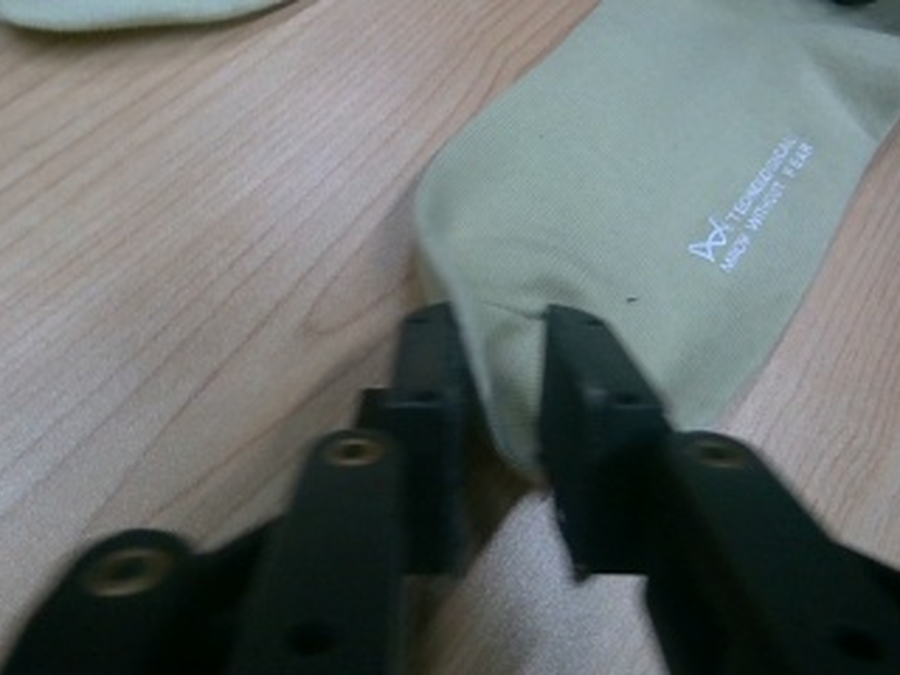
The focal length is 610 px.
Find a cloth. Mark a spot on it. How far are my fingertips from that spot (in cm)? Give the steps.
Where the fingertips would meet: at (493, 378), depth ≈ 11.4 cm
Cloth: at (634, 195), depth ≈ 12.0 cm
Forward = object depth - fingertip depth = 12.0 - 11.4 = 0.6 cm
Right of the fingertips ≈ 2.8 cm
Down from the fingertips ≈ -3.6 cm
Straight-line distance = √(forward² + right² + down²) = √(0.6² + 2.8² + (-3.6)²) = 4.6 cm
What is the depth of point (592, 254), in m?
0.111
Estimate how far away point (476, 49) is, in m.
0.142
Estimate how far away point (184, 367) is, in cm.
10.5
